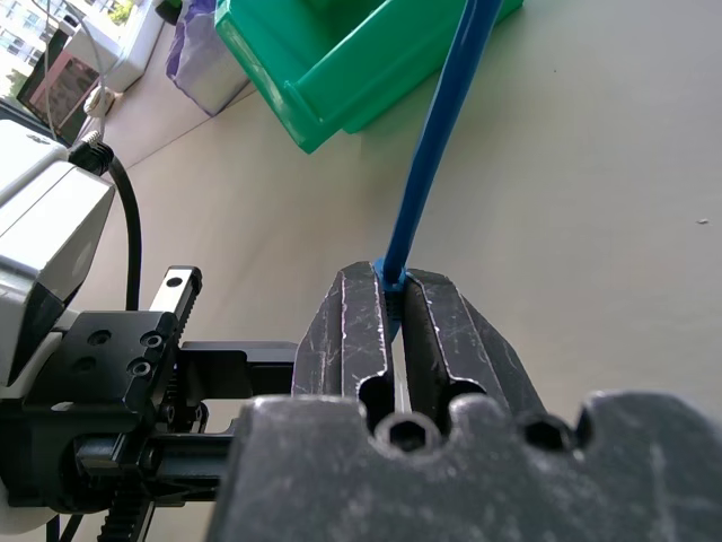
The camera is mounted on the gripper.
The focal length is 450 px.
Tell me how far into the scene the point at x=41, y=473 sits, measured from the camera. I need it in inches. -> approximately 4.2 inches
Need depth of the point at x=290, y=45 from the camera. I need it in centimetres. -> approximately 23.4 centimetres
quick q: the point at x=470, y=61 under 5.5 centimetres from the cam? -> no
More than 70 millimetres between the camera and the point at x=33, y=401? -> yes
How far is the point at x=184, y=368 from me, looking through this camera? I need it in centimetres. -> approximately 14.0 centimetres
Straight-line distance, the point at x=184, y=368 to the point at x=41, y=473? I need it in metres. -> approximately 0.044 metres
